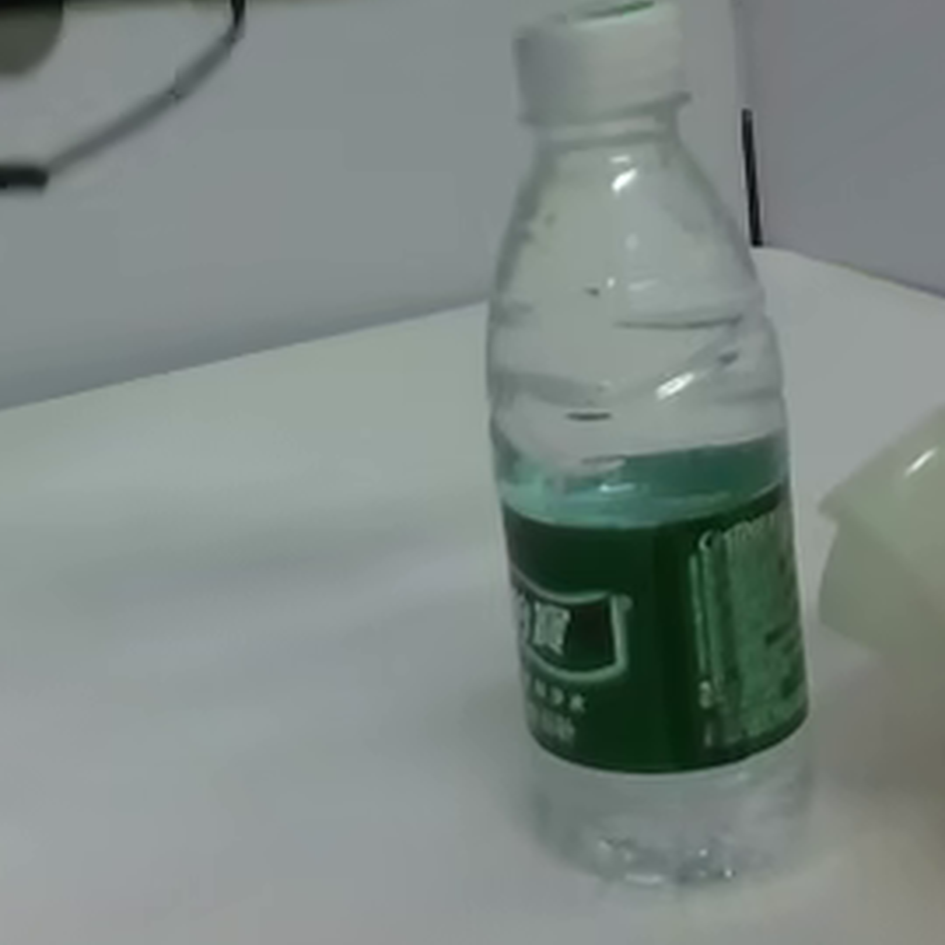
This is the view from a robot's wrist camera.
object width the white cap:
2.0 centimetres
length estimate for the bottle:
17.7 centimetres
